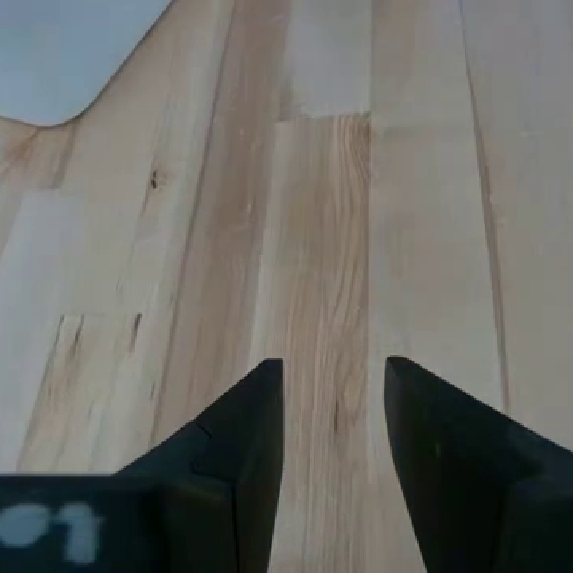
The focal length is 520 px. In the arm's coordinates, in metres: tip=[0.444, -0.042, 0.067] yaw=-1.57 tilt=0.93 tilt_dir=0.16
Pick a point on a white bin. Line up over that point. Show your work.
White bin: pixel (21, 58)
Spot straight below the gripper: (367, 461)
Offset right in the picture ≈ -0.148 m
Offset up in the picture ≈ 0.186 m
Picture right, in the arm's axes = (cos(yaw), sin(yaw)) = (cos(-1.57), sin(-1.57)) = (0.001, -1.000)
Picture up, in the arm's axes = (-sin(yaw), cos(yaw)) = (1.000, 0.001)
Move = offset right * picture right + offset up * picture up = -0.148 * (0.001, -1.000) + 0.186 * (1.000, 0.001) = (0.186, 0.148) m
Target = tip + move = (0.444, -0.042) + (0.186, 0.148) = (0.630, 0.106) m
Distance to move = sqrt(0.186^2 + 0.148^2) = 0.238 m
Lined up before the move (within 0.02 m)? 0.238 >= 0.02, so no
